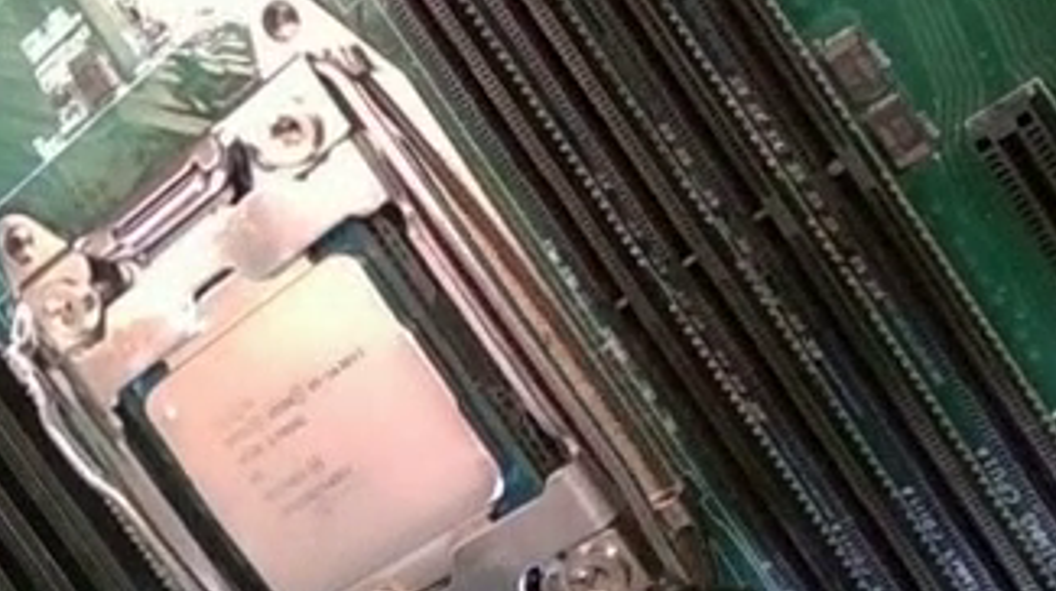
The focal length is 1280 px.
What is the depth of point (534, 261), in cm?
16.1
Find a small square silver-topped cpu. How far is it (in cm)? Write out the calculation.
Position in the image: (316, 430)
Endpoints: (241, 321), (404, 556)
Apparent size = sqrt((404 - 241)^2 + (556 - 321)^2) = 286 px
Actual size ≈ 3.8 cm
Distance from the camera = focal length * actual size / apparent size = 1280 * 3.8 / 286 = 17.0 cm
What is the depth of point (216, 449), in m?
0.176
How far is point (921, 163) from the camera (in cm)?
14.5
